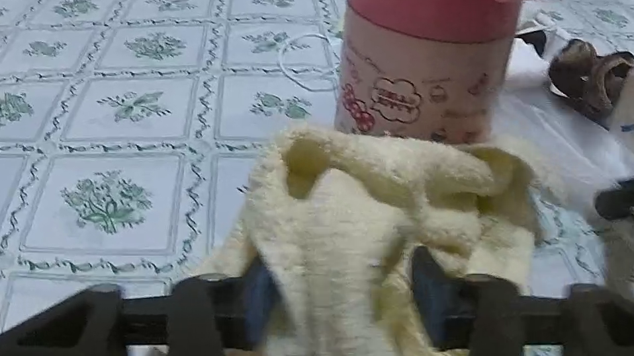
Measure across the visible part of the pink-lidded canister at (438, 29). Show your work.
Physical span: about 7.6 cm
Edges: (344, 21), (513, 36)
Span in pixels = sqrt((513 - 344)^2 + (36 - 21)^2) = 170 px
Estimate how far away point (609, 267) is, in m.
0.235
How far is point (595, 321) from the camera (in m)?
0.077
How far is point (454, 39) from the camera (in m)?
0.197
